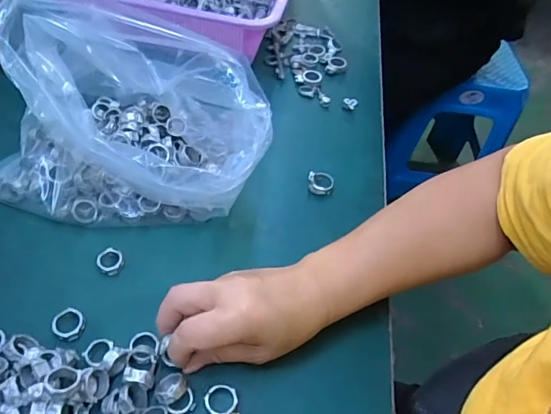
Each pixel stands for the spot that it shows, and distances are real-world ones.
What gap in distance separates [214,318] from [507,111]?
102.6cm

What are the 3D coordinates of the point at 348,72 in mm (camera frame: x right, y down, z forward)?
(98, -178, 591)

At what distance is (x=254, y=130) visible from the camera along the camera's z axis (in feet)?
1.211

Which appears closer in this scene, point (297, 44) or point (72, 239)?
point (72, 239)

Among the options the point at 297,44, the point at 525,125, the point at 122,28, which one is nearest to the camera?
the point at 122,28

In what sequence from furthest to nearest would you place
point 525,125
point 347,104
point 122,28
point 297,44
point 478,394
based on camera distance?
1. point 525,125
2. point 297,44
3. point 347,104
4. point 122,28
5. point 478,394

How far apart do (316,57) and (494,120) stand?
682 millimetres

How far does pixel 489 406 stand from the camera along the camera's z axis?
0.783 ft

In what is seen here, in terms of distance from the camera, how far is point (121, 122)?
438mm

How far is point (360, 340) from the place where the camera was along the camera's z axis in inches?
14.31

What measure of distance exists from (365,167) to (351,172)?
1.9 centimetres

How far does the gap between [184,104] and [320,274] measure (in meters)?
0.221

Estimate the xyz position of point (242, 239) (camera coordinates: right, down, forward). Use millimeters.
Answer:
(-31, 30, 412)

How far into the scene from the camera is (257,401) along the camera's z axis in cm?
32.4

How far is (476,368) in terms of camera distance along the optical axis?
384 mm

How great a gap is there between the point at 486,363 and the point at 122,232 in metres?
0.343

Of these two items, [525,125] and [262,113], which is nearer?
[262,113]

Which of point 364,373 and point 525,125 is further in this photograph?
point 525,125

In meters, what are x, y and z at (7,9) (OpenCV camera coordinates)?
(-0.202, -0.149, 0.335)

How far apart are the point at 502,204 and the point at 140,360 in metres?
0.288

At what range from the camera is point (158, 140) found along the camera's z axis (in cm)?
44.0

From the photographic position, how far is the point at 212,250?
403 mm

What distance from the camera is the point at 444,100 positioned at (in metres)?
1.067
